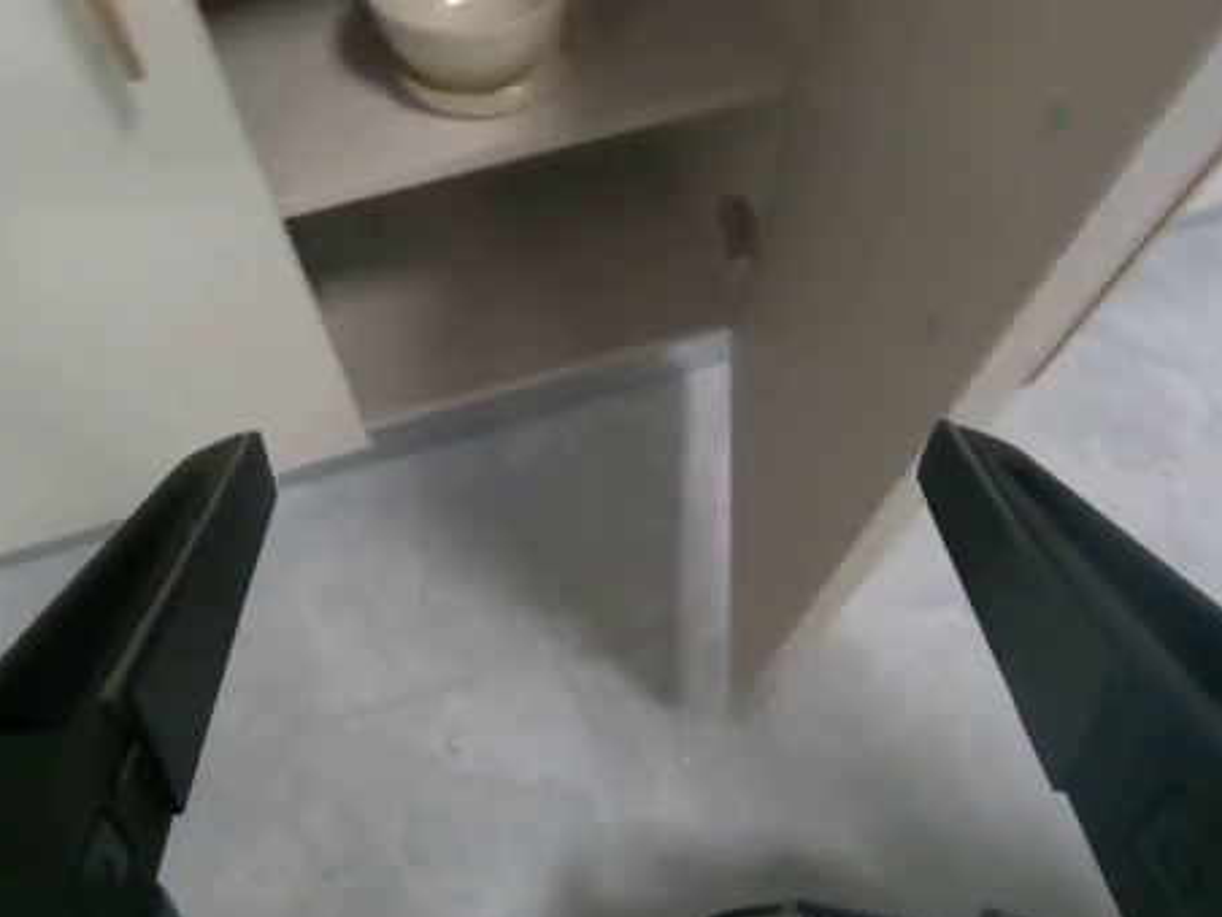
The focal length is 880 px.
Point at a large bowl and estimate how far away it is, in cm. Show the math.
Pixel: (469, 44)
Opposite edges: (390, 45), (555, 45)
Span in the image = 555 - 390 = 165 px
Physical span ≈ 10.3 cm
Depth = focal length · physical span / span in the image = 880 · 10.3 / 165 = 54.9 cm
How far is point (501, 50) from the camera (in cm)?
51.7
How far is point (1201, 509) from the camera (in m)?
0.91
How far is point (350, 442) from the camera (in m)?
0.84
